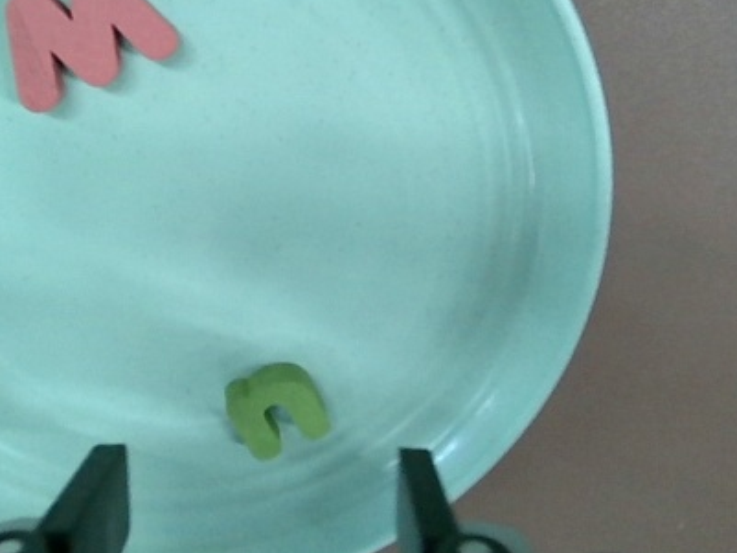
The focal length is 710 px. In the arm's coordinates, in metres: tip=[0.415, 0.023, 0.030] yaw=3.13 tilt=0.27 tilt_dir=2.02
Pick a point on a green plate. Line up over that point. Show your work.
Green plate: pixel (511, 2)
Where the gripper would land: (259, 414)
Offset right in the image ≈ 0.057 m
Offset up in the image ≈ 0.105 m
Image right, in the arm's axes = (cos(yaw), sin(yaw)) = (cos(3.13), sin(3.13)) = (-1.000, 0.012)
Image up, in the arm's axes = (-sin(yaw), cos(yaw)) = (-0.012, -1.000)
Move = offset right · image right + offset up · image up = 0.057 · (-1.000, 0.012) + 0.105 · (-0.012, -1.000) = (-0.058, -0.104) m
Target = tip + move = (0.415, 0.023) + (-0.058, -0.104) = (0.357, -0.081) m
Length of the move = √((-0.058)² + (-0.104)²) = 0.119 m
Lined up before the move (within 0.02 m)? 0.119 ≥ 0.02, so no
